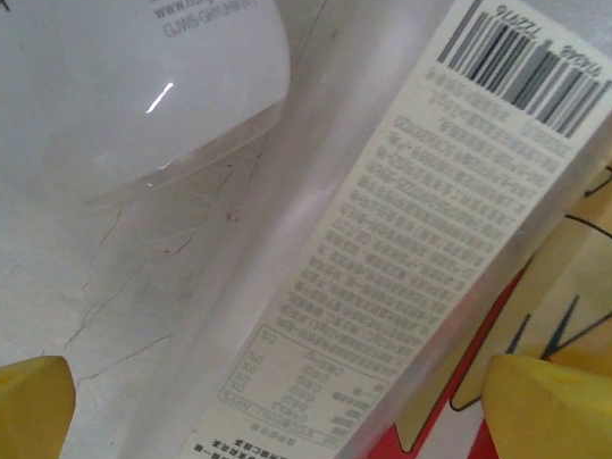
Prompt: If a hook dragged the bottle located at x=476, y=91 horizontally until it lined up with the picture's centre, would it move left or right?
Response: left

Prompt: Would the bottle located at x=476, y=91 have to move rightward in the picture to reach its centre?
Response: no

